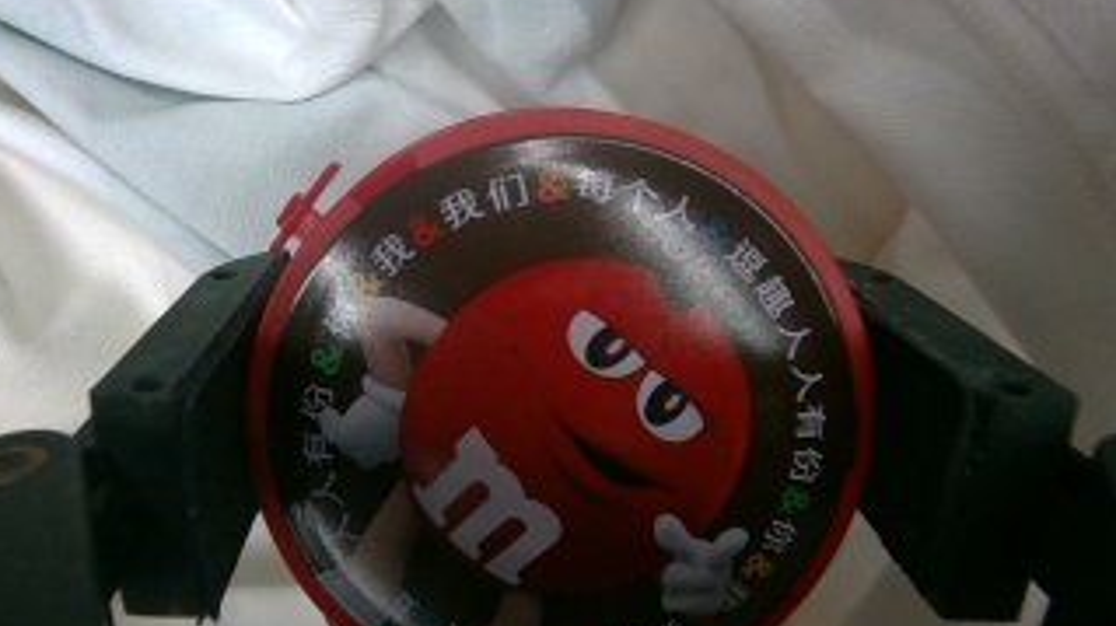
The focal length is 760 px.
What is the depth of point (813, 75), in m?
0.112
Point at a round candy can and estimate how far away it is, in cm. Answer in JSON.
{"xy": [558, 400], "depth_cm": 6.6}
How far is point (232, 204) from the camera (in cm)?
14.1
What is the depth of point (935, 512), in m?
0.067
